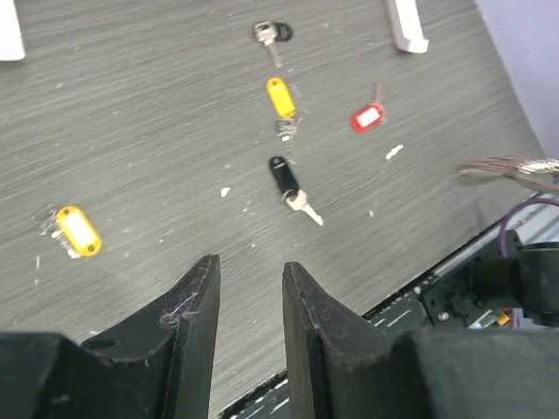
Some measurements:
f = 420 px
| distance from camera to the spot at pixel 134,325 (meters) | 0.083 |
| the spot at pixel 352,81 depth estimate (meters) | 0.528 |
| the spot at pixel 371,345 camera range (meters) | 0.074 |
| distance from camera to the spot at pixel 225,385 (meters) | 0.395 |
| sensor-to-spot at pixel 488,220 distance (meters) | 0.592 |
| measured distance the spot at pixel 352,81 to the spot at pixel 134,325 (meters) | 0.496 |
